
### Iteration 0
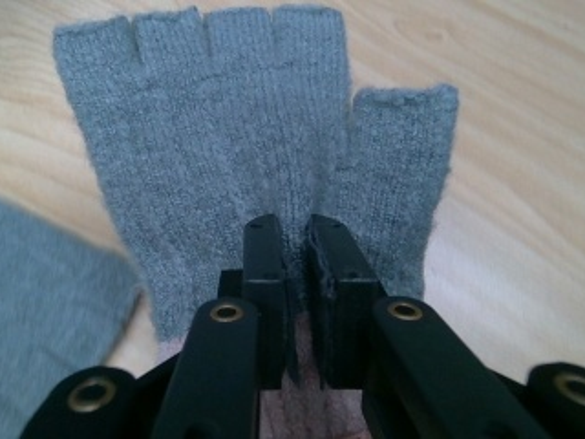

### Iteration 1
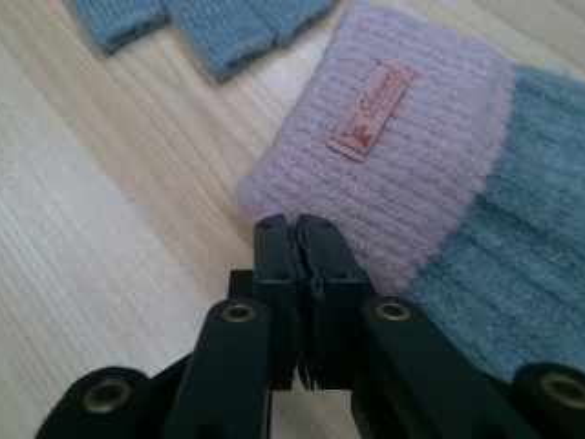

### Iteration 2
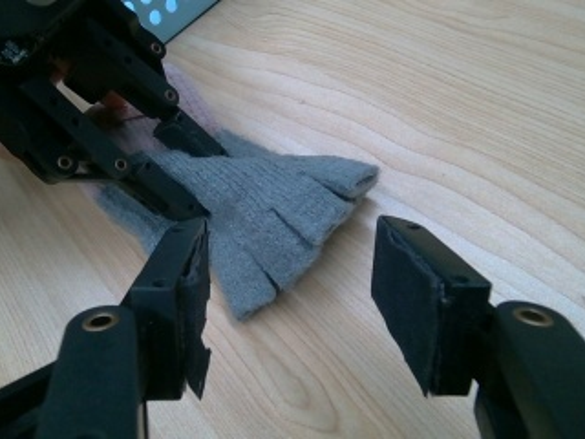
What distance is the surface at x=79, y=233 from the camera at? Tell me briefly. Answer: Around 8.5 inches.
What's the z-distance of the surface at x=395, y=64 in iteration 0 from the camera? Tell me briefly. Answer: About 8.7 inches.
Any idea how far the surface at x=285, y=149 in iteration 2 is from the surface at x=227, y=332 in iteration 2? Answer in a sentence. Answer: My estimate is 4.1 inches.
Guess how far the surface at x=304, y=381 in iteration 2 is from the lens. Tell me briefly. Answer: Roughly 6.4 inches from the viewpoint.
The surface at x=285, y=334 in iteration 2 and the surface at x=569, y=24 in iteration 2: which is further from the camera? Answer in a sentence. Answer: I'd go with the surface at x=569, y=24 in iteration 2.
